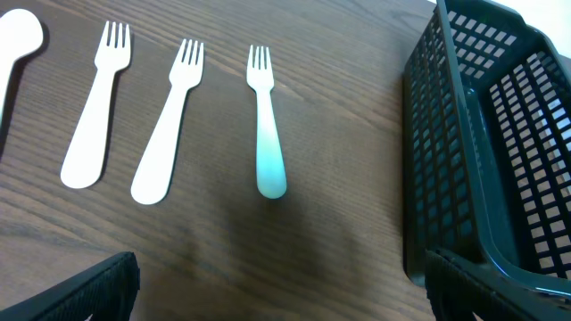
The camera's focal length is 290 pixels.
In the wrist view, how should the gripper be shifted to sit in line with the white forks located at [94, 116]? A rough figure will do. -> left: 143 millimeters / up: 8 millimeters
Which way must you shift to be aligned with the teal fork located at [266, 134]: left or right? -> left
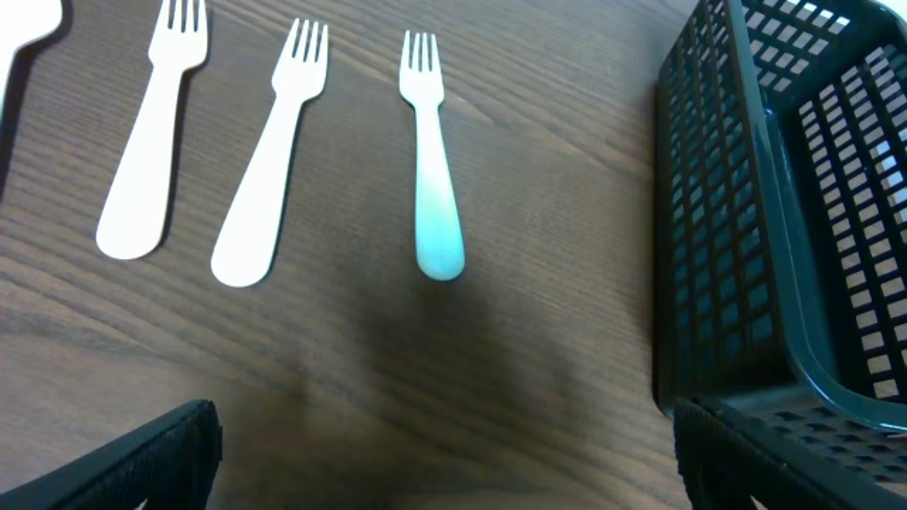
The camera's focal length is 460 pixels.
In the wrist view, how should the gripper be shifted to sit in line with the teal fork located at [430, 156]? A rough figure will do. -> left: 14 millimeters / up: 12 millimeters
